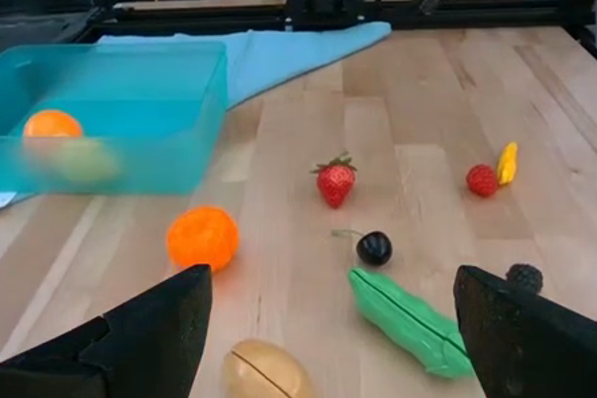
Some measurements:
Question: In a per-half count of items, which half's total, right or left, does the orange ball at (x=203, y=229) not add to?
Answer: right

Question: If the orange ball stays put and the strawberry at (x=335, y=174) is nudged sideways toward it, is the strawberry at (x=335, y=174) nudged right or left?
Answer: left

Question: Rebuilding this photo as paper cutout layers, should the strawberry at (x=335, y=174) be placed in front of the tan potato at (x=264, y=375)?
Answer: no

